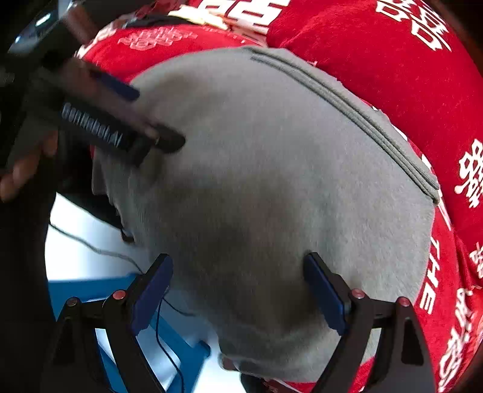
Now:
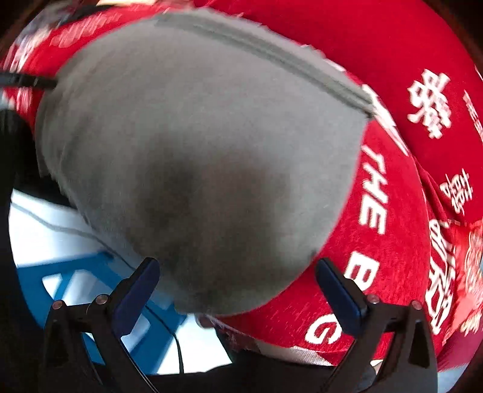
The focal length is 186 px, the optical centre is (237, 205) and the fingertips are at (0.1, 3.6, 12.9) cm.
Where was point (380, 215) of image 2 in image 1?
[431, 298]
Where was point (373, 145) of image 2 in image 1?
[434, 232]
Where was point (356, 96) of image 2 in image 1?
[427, 182]
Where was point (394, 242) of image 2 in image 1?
[434, 319]
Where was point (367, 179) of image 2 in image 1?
[429, 268]
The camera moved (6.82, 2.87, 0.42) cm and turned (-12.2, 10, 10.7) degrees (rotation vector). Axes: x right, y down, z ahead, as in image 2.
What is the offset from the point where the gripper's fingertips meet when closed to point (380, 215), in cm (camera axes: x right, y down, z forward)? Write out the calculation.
Match in image 1: (431, 298)
Lens distortion: too large to triangulate
Depth ≈ 14.3 cm
Right of the camera ≈ 14.0 cm
Down from the camera ≈ 1.0 cm
From the fingertips = (right, down, depth) − fingertips = (14.0, 1.0, 14.3) − (0.1, 3.6, 12.9) = (13.9, -2.6, 1.4) cm
Would the fingertips close on that exact spot? no
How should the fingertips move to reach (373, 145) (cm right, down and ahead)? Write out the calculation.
Match in image 1: (434, 232)
Lens distortion: too large to triangulate
Depth ≈ 18.2 cm
Right of the camera ≈ 17.4 cm
Down from the camera ≈ -7.6 cm
From the fingertips = (right, down, depth) − fingertips = (17.4, -7.6, 18.2) − (0.1, 3.6, 12.9) = (17.3, -11.2, 5.3) cm
Would the fingertips close on that exact spot? no
